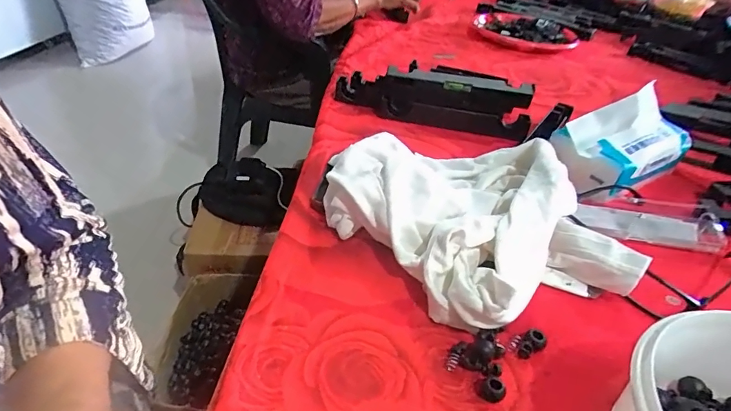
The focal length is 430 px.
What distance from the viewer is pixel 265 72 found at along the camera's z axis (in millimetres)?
939

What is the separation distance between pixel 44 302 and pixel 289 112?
790mm

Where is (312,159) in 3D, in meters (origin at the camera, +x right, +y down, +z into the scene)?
(-0.058, -0.050, 0.468)

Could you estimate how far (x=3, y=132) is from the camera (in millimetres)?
215

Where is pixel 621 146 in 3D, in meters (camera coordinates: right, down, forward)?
(0.268, -0.062, 0.450)

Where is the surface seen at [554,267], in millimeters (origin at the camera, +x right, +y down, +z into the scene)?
(162, 53, 367)

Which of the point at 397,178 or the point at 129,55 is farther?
the point at 129,55

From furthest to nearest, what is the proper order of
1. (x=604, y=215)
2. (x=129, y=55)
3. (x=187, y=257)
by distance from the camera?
(x=129, y=55)
(x=187, y=257)
(x=604, y=215)

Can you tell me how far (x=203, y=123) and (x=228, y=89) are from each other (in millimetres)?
837

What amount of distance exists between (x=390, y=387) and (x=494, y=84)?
1.441ft

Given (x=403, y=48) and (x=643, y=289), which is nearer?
(x=643, y=289)

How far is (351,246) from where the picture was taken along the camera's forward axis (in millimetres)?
377

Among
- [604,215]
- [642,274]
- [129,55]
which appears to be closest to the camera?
[642,274]

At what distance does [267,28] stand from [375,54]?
256mm

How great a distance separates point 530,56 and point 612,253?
56.9 centimetres

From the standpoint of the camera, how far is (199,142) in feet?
5.71

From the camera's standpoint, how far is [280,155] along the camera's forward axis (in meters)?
1.44

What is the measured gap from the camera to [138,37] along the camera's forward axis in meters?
1.72

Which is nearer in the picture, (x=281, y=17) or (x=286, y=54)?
(x=281, y=17)

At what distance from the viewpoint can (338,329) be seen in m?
0.31

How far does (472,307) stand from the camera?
298 mm

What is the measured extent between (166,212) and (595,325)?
3.156ft

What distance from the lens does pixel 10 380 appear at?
199mm
